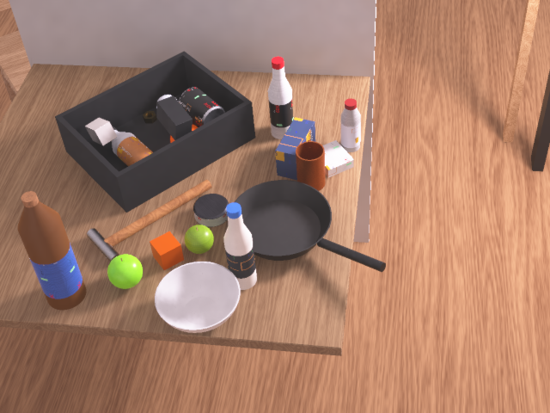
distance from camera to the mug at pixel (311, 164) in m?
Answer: 1.98 meters.
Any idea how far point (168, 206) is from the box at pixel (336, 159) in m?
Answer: 0.43 meters.
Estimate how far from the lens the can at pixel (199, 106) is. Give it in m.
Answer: 2.12 meters.
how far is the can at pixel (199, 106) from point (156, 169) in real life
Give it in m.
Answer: 0.21 meters.
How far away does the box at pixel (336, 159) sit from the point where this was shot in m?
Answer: 2.09 meters.
